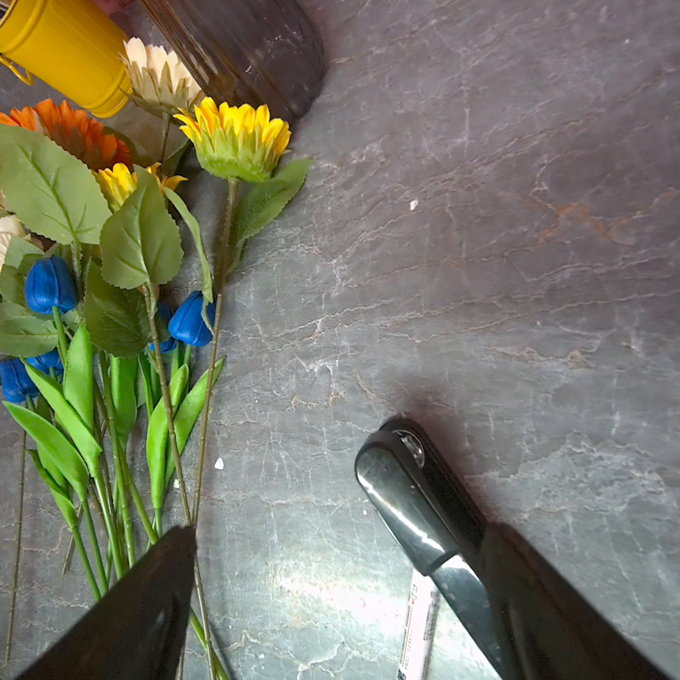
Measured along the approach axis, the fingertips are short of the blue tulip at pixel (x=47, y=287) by 0.211m.
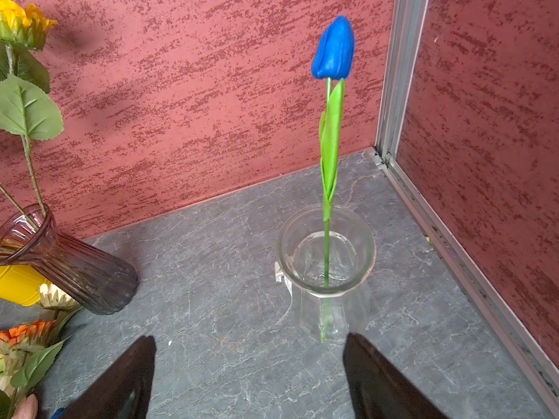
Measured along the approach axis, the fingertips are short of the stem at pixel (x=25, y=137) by 0.253m.
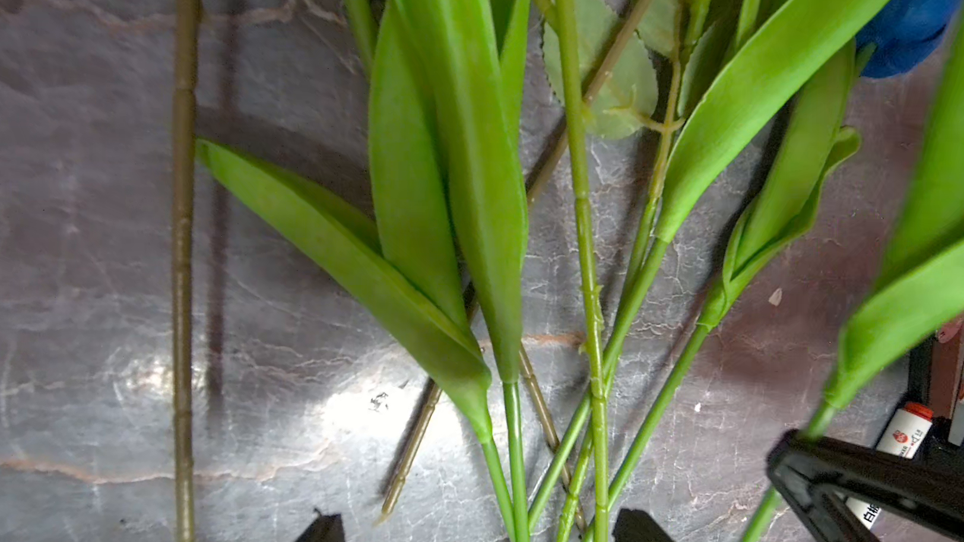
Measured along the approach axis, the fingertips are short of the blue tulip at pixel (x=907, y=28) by 0.108m.
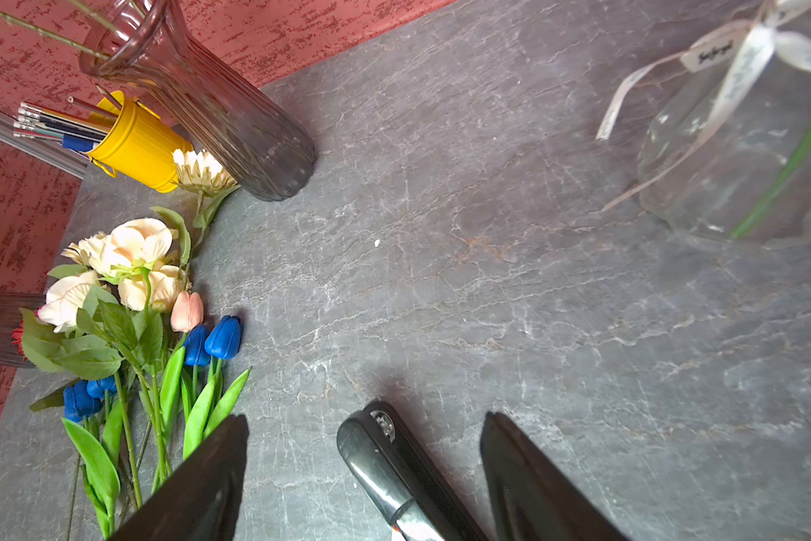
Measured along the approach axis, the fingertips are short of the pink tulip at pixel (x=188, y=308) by 0.261m.
